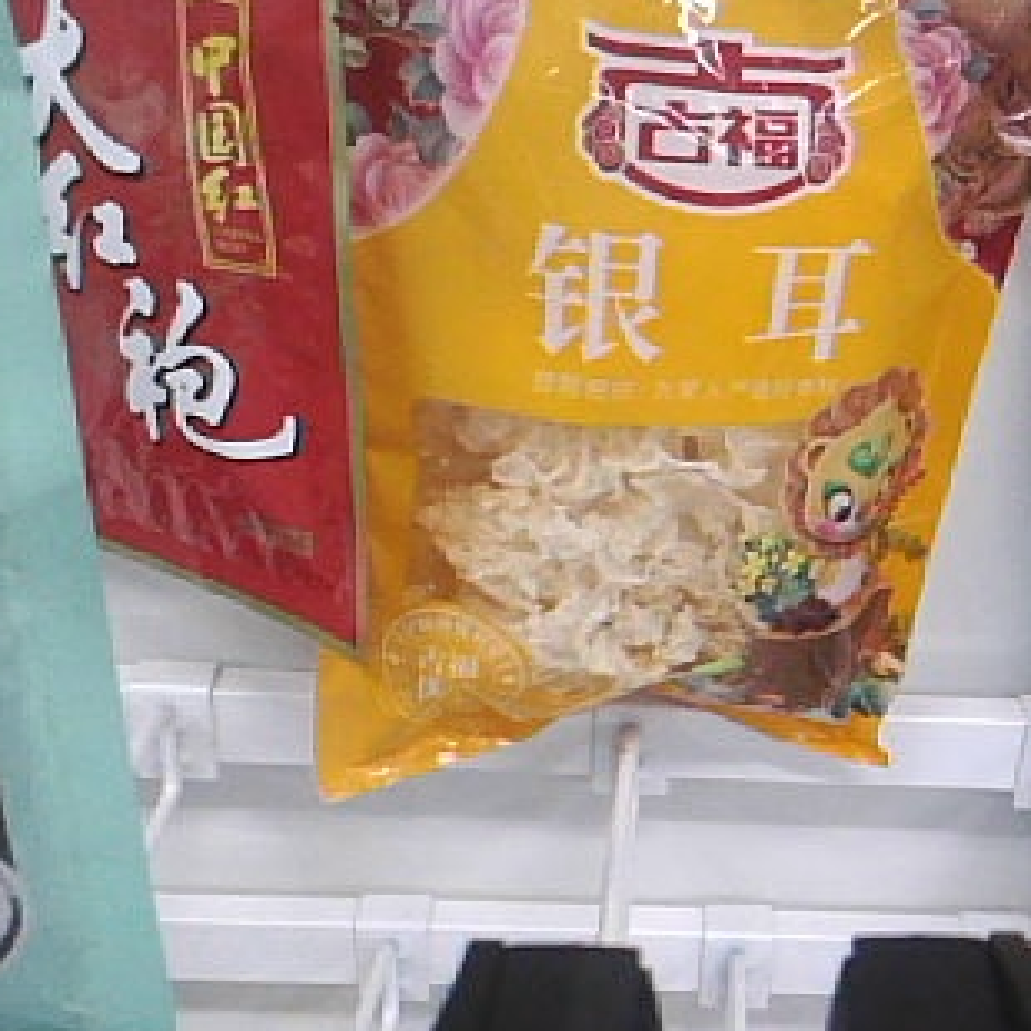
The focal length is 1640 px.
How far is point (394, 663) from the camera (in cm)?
45.8
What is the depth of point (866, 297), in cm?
42.6
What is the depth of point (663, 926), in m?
0.587
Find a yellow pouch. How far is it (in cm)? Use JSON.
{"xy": [673, 334], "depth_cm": 41.2}
